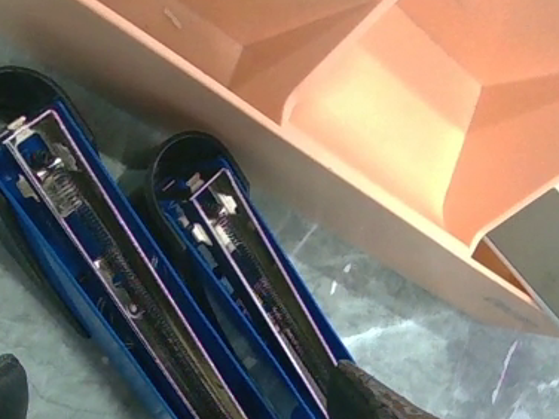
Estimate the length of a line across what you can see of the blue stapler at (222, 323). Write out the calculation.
True size ≈ 5.3 cm
Opposite edges: (134, 389), (293, 272)
Size in pixels = √((293 - 134)² + (389 - 272)²) = 197 px
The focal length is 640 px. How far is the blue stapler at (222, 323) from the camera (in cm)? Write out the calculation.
Distance from the camera = focal length × true size / size in pixels = 640 × 5.3 / 197 = 17.2 cm
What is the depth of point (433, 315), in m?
0.250
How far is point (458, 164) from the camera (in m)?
0.204
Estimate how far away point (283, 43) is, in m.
0.157
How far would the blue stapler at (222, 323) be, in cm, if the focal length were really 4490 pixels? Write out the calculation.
Distance from the camera = focal length × true size / size in pixels = 4490 × 5.3 / 197 = 120.8 cm
